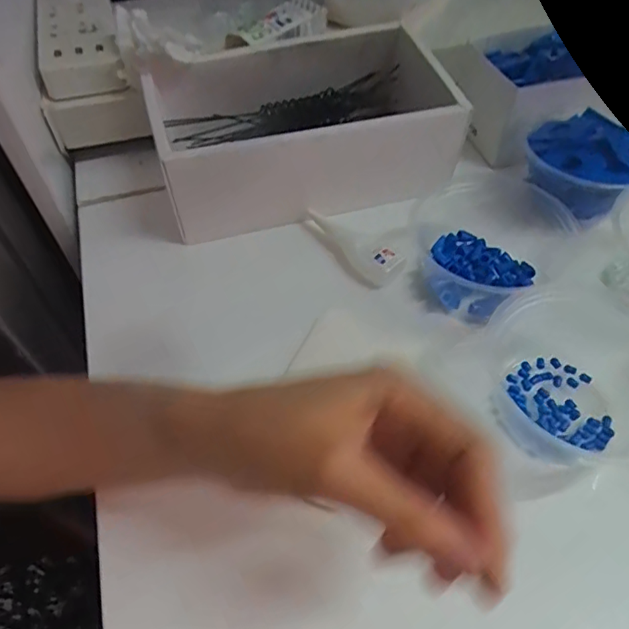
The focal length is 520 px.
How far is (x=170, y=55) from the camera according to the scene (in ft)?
1.31

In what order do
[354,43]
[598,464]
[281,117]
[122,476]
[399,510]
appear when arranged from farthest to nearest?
[281,117] → [354,43] → [598,464] → [122,476] → [399,510]

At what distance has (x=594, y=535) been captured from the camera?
0.966ft

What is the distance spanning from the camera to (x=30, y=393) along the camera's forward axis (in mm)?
286

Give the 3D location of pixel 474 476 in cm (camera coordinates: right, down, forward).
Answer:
(5.6, 5.6, 18.3)

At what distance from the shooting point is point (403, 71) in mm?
462

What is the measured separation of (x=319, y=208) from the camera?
436mm

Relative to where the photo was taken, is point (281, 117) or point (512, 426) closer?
point (512, 426)

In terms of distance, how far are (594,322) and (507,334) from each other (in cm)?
6.6

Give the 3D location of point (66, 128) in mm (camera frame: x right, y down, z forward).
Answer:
(-226, -170, 478)

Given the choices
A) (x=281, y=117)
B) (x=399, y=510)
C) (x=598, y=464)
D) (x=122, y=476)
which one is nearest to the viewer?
(x=399, y=510)

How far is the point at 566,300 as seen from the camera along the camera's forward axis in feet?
1.25

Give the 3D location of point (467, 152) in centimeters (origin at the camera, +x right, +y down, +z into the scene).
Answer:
(14.2, -15.0, 48.7)

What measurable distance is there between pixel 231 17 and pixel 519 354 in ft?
1.27

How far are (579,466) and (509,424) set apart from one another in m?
0.04

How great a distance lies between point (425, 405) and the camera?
20.1 centimetres

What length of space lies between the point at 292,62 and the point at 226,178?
0.13 meters

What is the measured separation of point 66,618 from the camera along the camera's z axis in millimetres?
446

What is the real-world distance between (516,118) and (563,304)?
0.16 meters

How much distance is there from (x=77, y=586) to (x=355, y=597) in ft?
1.09

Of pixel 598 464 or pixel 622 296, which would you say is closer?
pixel 598 464

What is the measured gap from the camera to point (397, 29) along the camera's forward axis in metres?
0.44

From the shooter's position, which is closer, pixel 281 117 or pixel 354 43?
pixel 354 43
